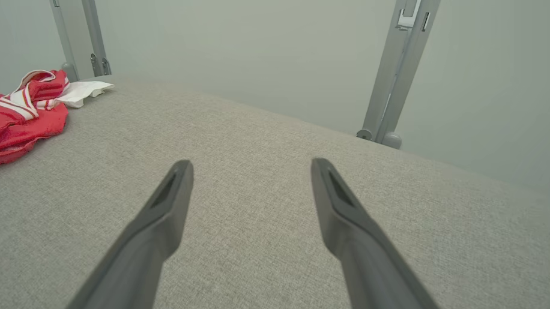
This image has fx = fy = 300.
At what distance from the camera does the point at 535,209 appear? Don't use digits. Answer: Thirty-two centimetres.
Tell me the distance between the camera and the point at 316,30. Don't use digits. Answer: Sixty-one centimetres.
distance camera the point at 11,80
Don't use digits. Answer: Seventy-five centimetres.
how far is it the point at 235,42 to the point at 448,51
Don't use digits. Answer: Forty-four centimetres.
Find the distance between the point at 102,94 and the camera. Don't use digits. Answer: Forty-six centimetres.
